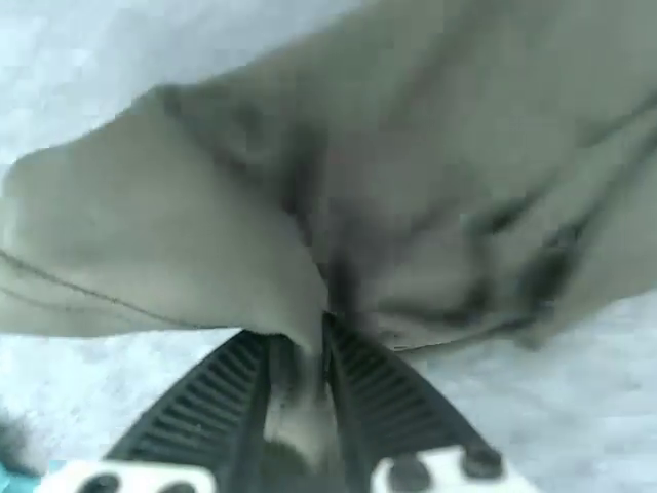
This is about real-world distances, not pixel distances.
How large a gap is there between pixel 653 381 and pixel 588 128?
0.419 feet

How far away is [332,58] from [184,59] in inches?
2.45

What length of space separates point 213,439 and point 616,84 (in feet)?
0.542

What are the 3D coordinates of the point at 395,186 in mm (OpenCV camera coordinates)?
(25, -22, 170)

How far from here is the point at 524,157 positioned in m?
0.165

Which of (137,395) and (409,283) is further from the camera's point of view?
(137,395)

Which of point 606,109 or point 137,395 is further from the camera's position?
point 137,395

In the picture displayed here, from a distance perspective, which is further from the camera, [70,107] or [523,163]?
[70,107]

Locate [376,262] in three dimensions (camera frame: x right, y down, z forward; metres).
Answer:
(0.019, 0.006, 0.175)

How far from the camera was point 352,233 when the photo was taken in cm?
17.4

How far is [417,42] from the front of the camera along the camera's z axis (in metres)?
0.154

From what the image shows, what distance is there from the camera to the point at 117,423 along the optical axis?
0.227 meters

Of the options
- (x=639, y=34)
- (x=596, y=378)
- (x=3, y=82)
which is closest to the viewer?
(x=639, y=34)

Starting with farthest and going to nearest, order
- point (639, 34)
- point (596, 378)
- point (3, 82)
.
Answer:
point (596, 378)
point (3, 82)
point (639, 34)

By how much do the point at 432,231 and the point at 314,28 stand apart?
0.291 ft

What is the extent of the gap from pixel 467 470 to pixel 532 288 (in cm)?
11.9

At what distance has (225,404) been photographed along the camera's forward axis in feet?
0.309

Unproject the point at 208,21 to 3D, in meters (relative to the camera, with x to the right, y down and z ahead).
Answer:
(-0.045, -0.086, 0.176)

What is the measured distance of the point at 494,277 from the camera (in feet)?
0.573

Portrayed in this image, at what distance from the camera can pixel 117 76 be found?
18.3 cm

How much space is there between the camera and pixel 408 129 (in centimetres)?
16.5

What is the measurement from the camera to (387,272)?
17.5 cm

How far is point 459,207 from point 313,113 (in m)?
0.063
